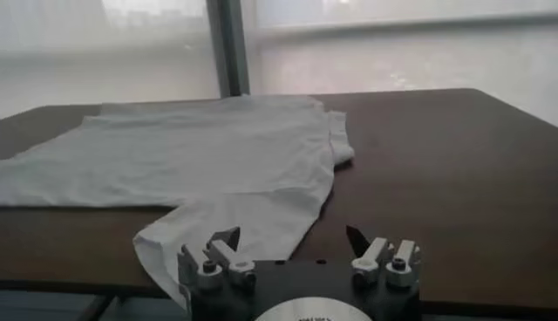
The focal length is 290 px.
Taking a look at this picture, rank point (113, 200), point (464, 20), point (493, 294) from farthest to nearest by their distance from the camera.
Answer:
point (464, 20) > point (113, 200) > point (493, 294)

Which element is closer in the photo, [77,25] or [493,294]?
[493,294]

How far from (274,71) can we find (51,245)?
30.23 inches

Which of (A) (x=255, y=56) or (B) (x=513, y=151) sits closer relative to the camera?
(B) (x=513, y=151)

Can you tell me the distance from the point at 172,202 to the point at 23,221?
0.579 feet

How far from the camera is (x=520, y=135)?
18.52 inches

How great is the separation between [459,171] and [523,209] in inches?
3.58

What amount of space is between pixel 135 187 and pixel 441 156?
0.443 metres

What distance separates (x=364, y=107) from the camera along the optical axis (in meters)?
0.659

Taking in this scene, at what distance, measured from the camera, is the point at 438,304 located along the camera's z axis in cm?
21.6

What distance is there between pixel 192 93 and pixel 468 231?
894 millimetres

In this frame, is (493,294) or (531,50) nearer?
(493,294)

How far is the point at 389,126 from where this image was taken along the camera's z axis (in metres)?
0.550

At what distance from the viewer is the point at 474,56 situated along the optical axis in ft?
2.811

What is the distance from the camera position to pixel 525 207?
1.010ft

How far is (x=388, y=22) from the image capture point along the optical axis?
845 mm

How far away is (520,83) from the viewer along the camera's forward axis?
0.871m

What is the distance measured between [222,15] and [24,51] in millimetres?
653

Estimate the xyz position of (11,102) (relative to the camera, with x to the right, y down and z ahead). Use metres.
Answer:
(-0.929, -0.218, 0.981)

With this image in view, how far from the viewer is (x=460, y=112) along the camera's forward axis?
0.593m

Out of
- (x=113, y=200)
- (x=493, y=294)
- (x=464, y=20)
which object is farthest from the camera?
(x=464, y=20)

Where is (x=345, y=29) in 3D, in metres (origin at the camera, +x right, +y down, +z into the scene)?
(0.195, -0.412, 0.862)

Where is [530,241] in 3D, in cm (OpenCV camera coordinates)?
(23.1, 7.0, 26.4)
